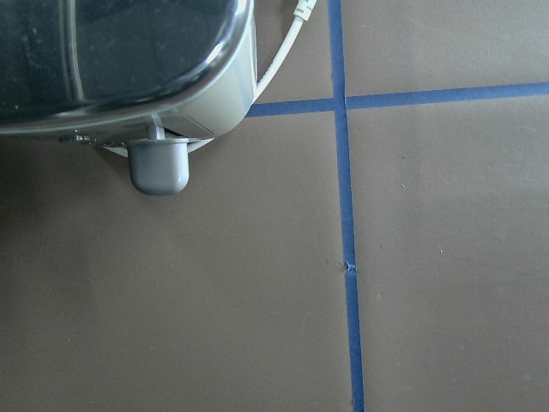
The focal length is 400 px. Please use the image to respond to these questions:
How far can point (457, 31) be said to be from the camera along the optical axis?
1.037 ft

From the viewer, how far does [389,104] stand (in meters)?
0.320

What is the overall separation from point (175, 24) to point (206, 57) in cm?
1.4

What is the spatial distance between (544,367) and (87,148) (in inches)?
16.87

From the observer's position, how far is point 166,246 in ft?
1.069

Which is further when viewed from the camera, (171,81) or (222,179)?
(222,179)

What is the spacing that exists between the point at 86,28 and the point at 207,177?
0.635 feet

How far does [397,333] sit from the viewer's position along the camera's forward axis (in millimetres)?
340

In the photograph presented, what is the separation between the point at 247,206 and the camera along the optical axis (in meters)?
0.325

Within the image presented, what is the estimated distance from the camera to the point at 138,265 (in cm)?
32.6

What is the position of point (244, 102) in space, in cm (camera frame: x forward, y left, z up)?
(25.3, 1.9, 6.7)

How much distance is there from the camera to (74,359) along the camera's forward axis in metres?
0.332

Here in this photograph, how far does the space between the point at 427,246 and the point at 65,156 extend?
0.992 ft

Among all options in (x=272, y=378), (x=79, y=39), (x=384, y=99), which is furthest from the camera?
(x=272, y=378)

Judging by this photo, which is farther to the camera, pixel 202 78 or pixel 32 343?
pixel 32 343

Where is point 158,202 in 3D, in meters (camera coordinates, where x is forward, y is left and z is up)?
(0.322, 0.094, 0.004)

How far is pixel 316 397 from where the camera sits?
0.343 m

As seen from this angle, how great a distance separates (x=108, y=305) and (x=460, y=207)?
0.302 meters

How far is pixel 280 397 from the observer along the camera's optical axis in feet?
1.121

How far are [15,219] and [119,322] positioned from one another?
11.8 centimetres

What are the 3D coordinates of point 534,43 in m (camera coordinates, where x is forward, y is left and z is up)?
(0.319, -0.209, 0.133)

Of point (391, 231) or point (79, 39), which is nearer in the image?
point (79, 39)

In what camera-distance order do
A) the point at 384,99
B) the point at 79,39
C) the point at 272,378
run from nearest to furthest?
the point at 79,39 < the point at 384,99 < the point at 272,378
